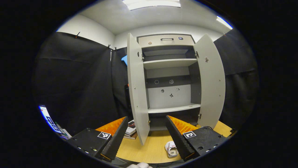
<question>Depth to the pale shoe cabinet at [170, 77], please.</question>
<answer>77.5 cm</answer>
<question>Could you tell me how far apart the pale shoe cabinet at [170, 77] and the spot at [196, 80] really are?</question>
<answer>29.0 cm</answer>
<question>How far is the spot at [121, 38] from where the picture was taken?</question>
<answer>150.2 cm</answer>
<question>Would you say the spot at [140, 85] sits under 20 cm away from the camera? Reply YES or NO.</question>
<answer>NO</answer>
